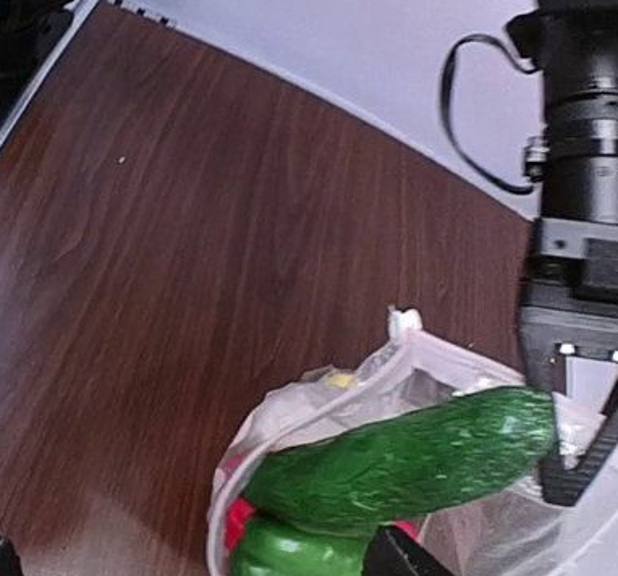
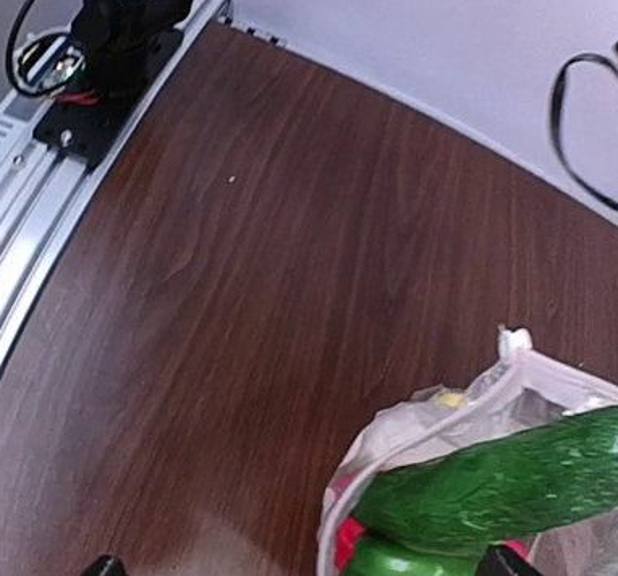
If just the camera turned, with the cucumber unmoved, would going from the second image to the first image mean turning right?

Yes

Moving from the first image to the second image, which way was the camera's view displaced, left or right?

Left

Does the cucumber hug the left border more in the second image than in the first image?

No

